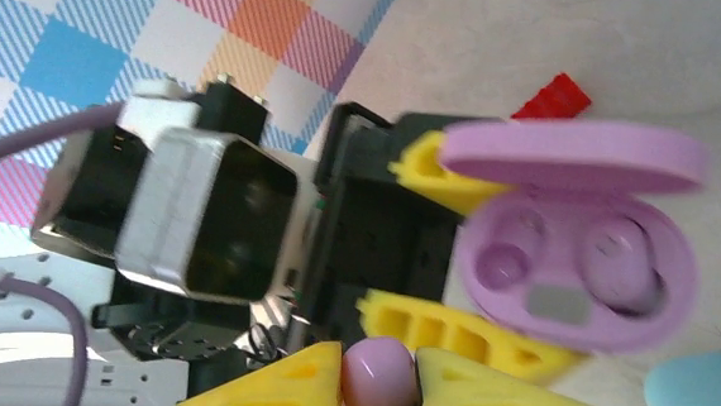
Based on the photo, the length of the pink earbud at (619, 272) is estimated at 0.9 inches.
The breadth of the pink earbud at (619, 272) is about 0.6 inches.
Width-wise, the pale pink oval case at (571, 262) comes in at 2.2 inches.
